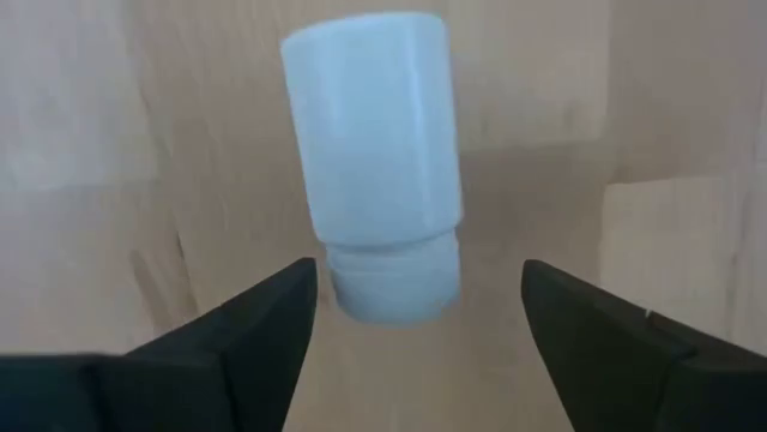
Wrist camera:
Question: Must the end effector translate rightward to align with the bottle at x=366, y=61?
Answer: no

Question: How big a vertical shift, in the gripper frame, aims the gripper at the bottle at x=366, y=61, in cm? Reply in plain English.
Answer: In tool coordinates, the vertical delta from the gripper's pointing axis to the bottle at x=366, y=61 is 5.7 centimeters up.

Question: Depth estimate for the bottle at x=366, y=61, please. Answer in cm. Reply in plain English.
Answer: Along the camera's viewing axis, the bottle at x=366, y=61 is 8.2 centimeters out.

